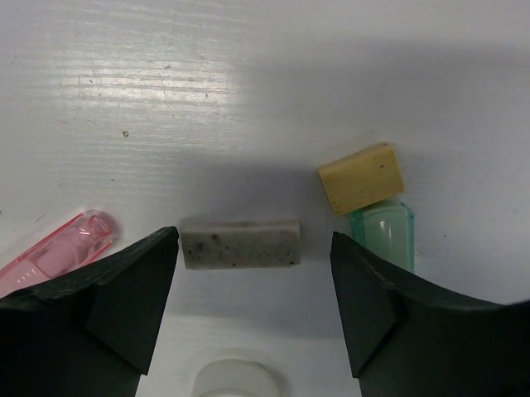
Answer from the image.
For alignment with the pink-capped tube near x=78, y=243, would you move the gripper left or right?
left
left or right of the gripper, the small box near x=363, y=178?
right
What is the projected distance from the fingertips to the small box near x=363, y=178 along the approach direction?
1.3 cm
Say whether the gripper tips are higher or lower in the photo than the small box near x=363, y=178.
lower
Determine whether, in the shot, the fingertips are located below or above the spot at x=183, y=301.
above
